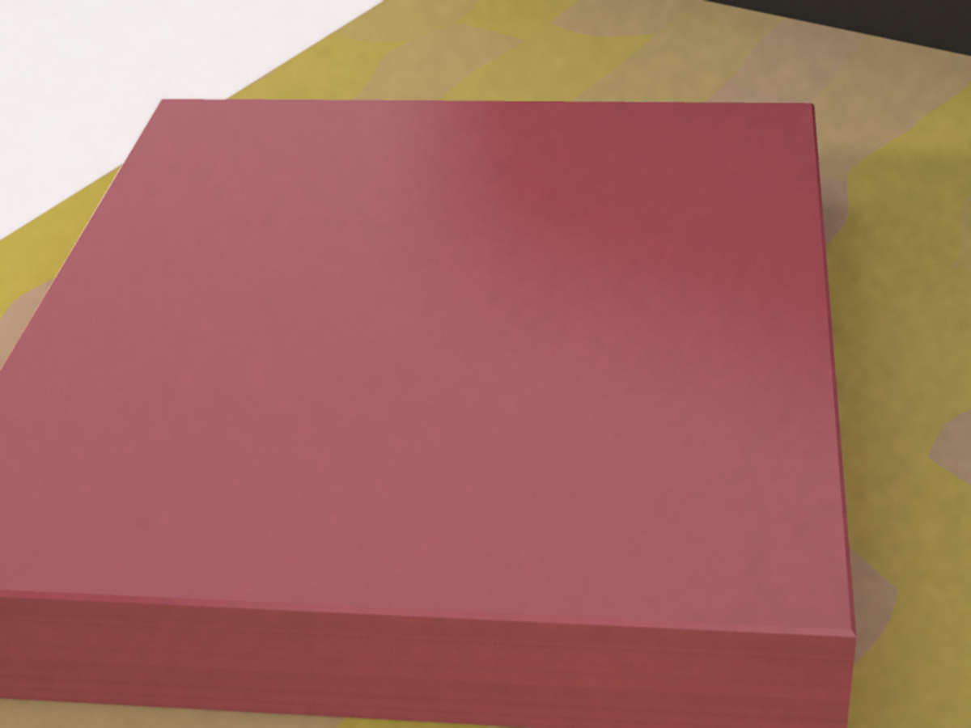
depth from camera for the spot at pixel column 219, row 365
In centimetres, please. No need to be exact. Just the number.
Answer:
32
What depth does the camera see the spot at pixel column 546, row 92 at in centimetres? No need to be exact. Just the number.
Answer:
46
How far off is the spot at pixel column 180, row 700 from whoever took this picture in centimetres? No need to be exact. Just the number.
Answer:
28
How far back from the lens is the spot at pixel column 470, row 302 in centimetres? No need to be exact. Just the number.
Answer:
33
What depth does the camera see the spot at pixel column 238, row 521 at in centimetres? No need to be exact. Just the number.
Answer:
28
